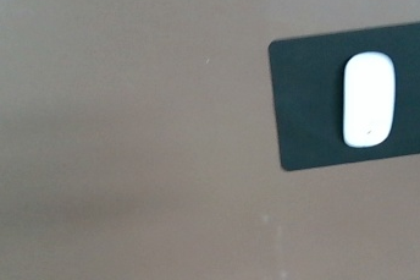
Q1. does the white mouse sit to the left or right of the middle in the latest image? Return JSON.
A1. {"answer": "right"}

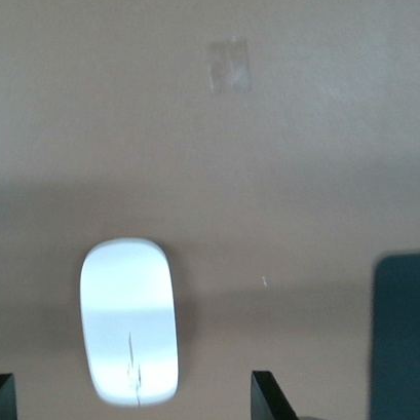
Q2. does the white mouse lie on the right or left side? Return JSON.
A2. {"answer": "left"}

